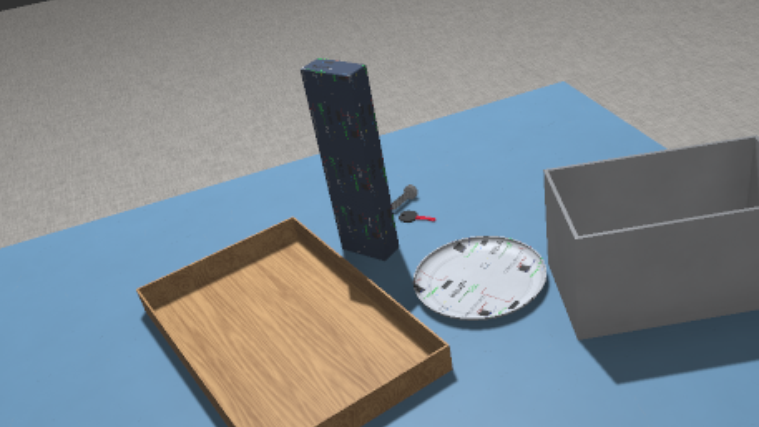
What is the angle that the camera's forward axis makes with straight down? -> Approximately 58 degrees
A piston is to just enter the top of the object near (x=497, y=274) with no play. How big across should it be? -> Approximately 151 mm
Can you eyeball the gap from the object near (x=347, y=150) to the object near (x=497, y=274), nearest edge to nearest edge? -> Approximately 52 mm
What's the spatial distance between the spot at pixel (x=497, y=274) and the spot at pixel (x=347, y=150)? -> Approximately 225 mm
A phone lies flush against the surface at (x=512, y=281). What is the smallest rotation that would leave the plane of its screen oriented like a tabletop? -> Approximately 0 degrees
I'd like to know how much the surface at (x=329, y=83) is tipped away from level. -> Approximately 90 degrees
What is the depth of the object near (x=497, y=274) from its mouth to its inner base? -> Approximately 10 mm
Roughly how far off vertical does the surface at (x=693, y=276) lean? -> Approximately 0 degrees
